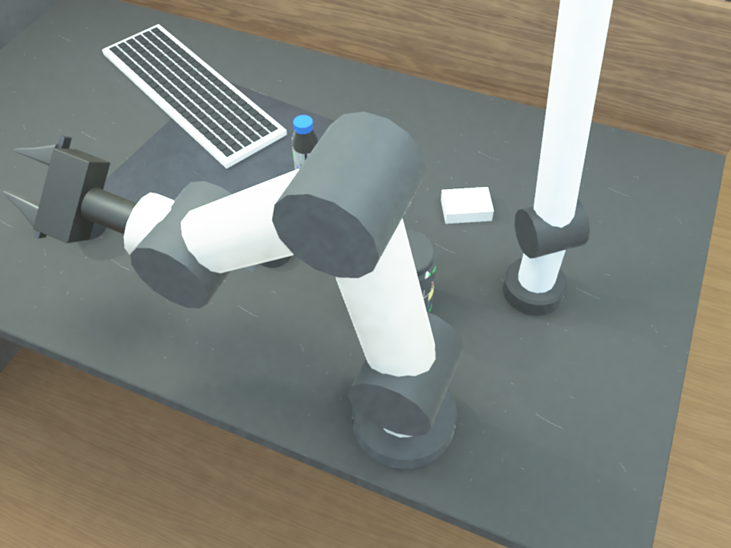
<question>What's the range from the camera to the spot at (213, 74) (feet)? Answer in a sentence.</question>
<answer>The depth at the spot at (213, 74) is 4.6ft.</answer>
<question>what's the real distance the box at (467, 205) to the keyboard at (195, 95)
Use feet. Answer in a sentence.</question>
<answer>The real-world distance between the box at (467, 205) and the keyboard at (195, 95) is approximately 1.8ft.</answer>
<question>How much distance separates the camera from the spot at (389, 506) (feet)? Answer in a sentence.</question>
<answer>The camera sees the spot at (389, 506) at a depth of 5.1ft.</answer>
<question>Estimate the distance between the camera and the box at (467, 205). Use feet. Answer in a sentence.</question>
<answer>The distance from the camera to the box at (467, 205) is 3.8ft.</answer>
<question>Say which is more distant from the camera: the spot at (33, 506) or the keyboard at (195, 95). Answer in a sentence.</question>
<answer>Of the spot at (33, 506) and the keyboard at (195, 95), the more distant from the viewpoint is the spot at (33, 506).</answer>
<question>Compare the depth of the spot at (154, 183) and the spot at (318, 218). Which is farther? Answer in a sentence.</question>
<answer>Between the spot at (154, 183) and the spot at (318, 218), the greater distance from the camera belongs to the spot at (154, 183).</answer>
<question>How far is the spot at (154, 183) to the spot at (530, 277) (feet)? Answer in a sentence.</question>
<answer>The distance separating the spot at (154, 183) and the spot at (530, 277) is roughly 2.1ft.</answer>
